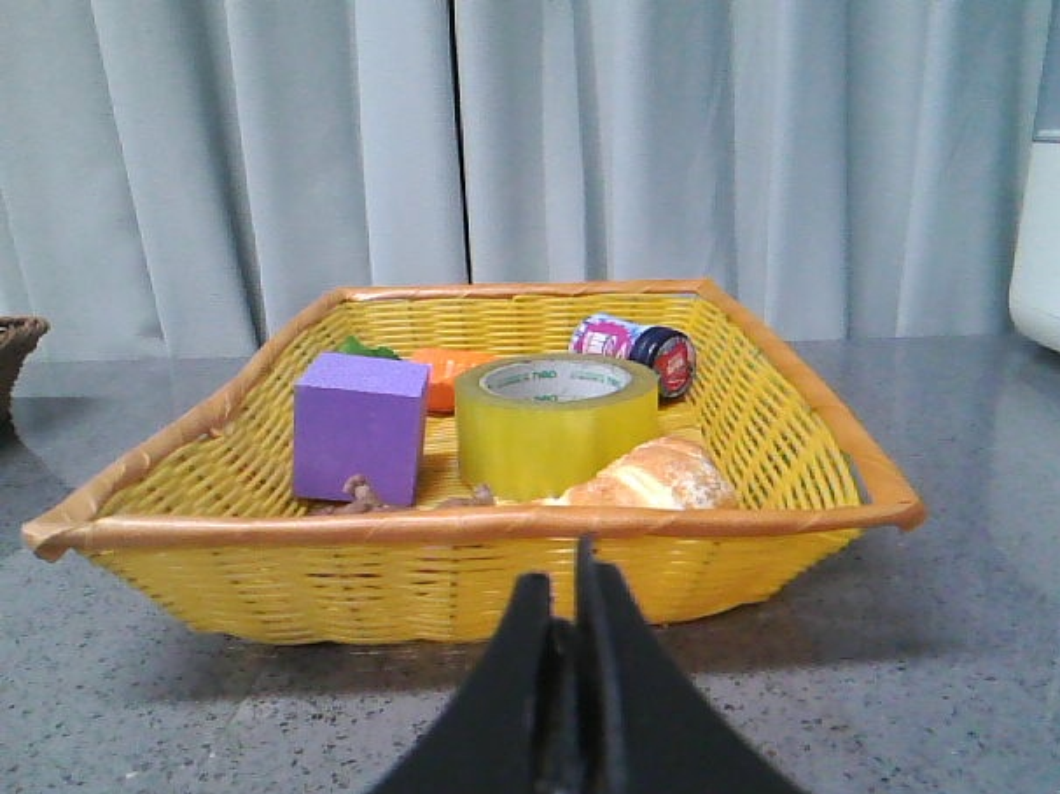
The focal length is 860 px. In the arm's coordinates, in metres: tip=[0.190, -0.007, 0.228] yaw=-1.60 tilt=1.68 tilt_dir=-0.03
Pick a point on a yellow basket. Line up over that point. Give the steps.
Yellow basket: at (210, 499)
Where the gripper would land: below the picture
Gap right in the picture ≈ -0.157 m
Gap up in the picture ≈ 0.241 m
Picture right, in the arm's axes = (cos(yaw), sin(yaw)) = (cos(-1.60), sin(-1.60)) = (-0.029, -1.000)
Picture up, in the arm's axes = (-sin(yaw), cos(yaw)) = (1.000, -0.029)
Move = gap right × picture right + gap up × picture up = -0.157 × (-0.029, -1.000) + 0.241 × (1.000, -0.029) = (0.246, 0.150) m
Goal = tip + move = (0.190, -0.007) + (0.246, 0.150) = (0.436, 0.143) m
Length of the move = √(0.246² + 0.150²) = 0.288 m
Lined up to begin with (within 0.02 m)? 0.288 ≥ 0.02, so no
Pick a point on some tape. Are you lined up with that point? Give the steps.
Tape: at (555, 420)
Where the gripper would land: below the picture
Gap right in the picture ≈ -0.010 m
Gap up in the picture ≈ 0.292 m
Picture right, in the arm's axes = (cos(yaw), sin(yaw)) = (cos(-1.60), sin(-1.60)) = (-0.029, -1.000)
Picture up, in the arm's axes = (-sin(yaw), cos(yaw)) = (1.000, -0.029)
Move = gap right × picture right + gap up × picture up = -0.010 × (-0.029, -1.000) + 0.292 × (1.000, -0.029) = (0.292, 0.002) m
Goal = tip + move = (0.190, -0.007) + (0.292, 0.002) = (0.482, -0.005) m
Length of the move = √(0.292² + 0.002²) = 0.292 m
Lined up (within 0.02 m)? 0.292 ≥ 0.02, so no
